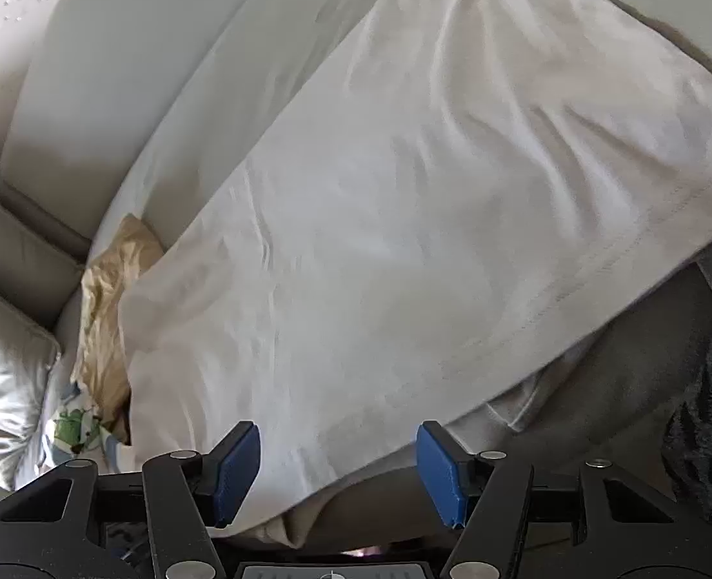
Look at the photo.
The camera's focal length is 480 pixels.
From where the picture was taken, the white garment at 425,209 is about 19.7 centimeters away.
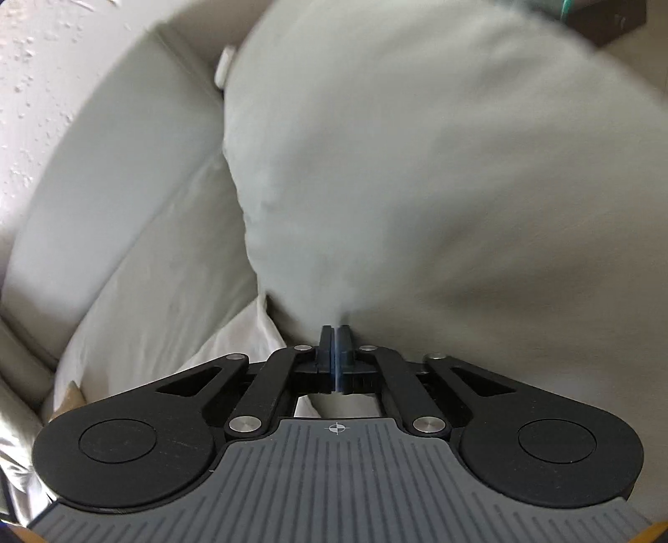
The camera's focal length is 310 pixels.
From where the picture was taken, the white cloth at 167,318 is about 25.5 centimeters away.
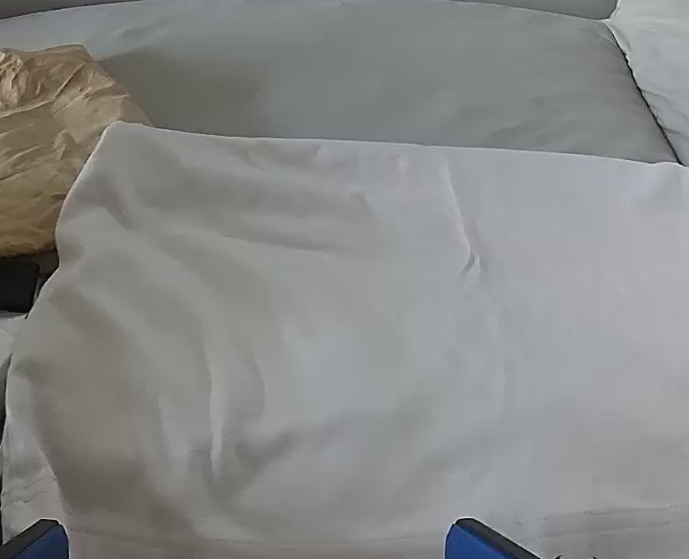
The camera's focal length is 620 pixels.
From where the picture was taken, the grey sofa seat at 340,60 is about 47.7 centimeters away.
